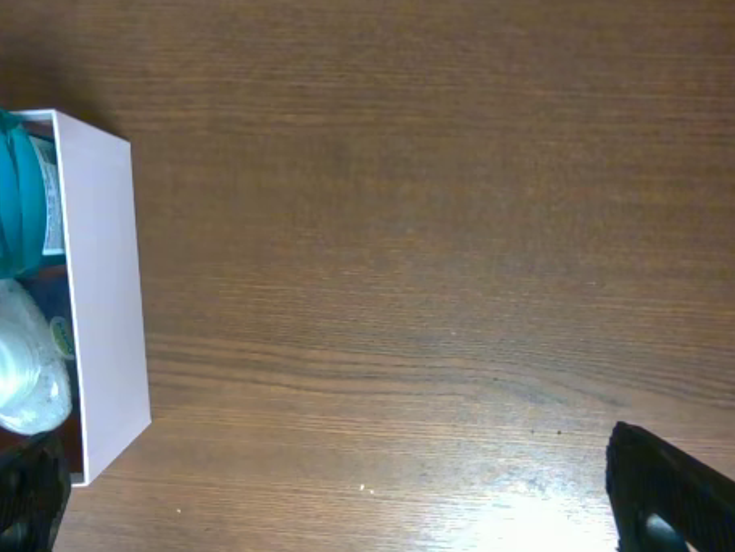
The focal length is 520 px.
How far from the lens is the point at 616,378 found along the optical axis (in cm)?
36.2

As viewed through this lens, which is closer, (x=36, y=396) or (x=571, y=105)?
(x=36, y=396)

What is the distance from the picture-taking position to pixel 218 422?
13.78 inches

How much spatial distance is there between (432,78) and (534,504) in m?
0.29

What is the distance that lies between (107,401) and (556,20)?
358mm

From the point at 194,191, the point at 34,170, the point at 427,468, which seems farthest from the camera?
the point at 427,468

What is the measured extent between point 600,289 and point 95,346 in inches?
12.25

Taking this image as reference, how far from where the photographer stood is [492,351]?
356mm

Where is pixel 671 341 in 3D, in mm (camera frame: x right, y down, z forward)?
(198, 43, 362)

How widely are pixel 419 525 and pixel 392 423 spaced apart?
74mm

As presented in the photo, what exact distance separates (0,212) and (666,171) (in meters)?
0.38

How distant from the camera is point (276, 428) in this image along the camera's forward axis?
1.157ft

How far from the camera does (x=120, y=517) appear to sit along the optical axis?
352mm

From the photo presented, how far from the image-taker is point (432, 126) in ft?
1.12

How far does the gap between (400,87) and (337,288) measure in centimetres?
13.6

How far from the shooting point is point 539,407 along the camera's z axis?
36.1cm

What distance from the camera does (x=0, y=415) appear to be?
235mm

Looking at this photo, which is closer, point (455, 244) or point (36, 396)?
point (36, 396)

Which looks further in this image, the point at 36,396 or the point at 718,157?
the point at 718,157

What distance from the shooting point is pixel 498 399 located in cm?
35.9

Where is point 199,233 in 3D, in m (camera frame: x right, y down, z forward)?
(-0.112, -0.028, 0.339)

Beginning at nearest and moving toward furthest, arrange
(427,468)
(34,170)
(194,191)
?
(34,170) → (194,191) → (427,468)

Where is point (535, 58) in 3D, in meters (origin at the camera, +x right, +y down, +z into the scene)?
(0.107, -0.139, 0.342)
